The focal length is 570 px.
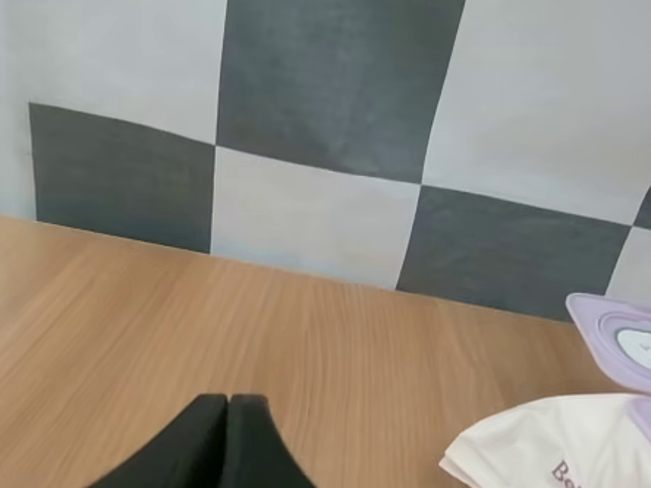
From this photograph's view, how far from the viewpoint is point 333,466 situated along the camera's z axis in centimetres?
28.9

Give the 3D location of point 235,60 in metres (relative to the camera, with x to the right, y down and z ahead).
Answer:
(-0.063, -0.128, 0.399)

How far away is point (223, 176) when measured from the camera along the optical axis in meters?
0.438

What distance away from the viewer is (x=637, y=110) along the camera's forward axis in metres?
0.372

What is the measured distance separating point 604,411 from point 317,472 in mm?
136

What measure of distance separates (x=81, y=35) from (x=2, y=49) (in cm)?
7.0

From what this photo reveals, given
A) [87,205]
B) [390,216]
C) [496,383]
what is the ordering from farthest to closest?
[87,205], [390,216], [496,383]

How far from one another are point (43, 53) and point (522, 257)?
0.393 meters

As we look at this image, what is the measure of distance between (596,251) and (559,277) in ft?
0.105

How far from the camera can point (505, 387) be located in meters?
0.369

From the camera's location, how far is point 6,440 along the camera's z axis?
10.55 inches

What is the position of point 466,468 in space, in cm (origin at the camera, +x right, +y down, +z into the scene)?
(6.6, 10.5, 26.7)

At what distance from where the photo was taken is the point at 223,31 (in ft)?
1.284

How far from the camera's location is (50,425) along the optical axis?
0.921ft

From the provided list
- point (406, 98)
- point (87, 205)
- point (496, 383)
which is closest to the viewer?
point (496, 383)

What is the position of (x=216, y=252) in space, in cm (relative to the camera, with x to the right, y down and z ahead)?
(-9.1, 0.7, 46.9)

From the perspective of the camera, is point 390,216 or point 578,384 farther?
point 390,216

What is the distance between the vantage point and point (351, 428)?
31.4 centimetres

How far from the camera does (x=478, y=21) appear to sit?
0.370 metres

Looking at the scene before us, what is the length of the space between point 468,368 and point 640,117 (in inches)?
7.65

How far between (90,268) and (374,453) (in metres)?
0.250

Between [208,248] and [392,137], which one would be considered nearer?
[392,137]

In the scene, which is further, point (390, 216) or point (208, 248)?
point (208, 248)
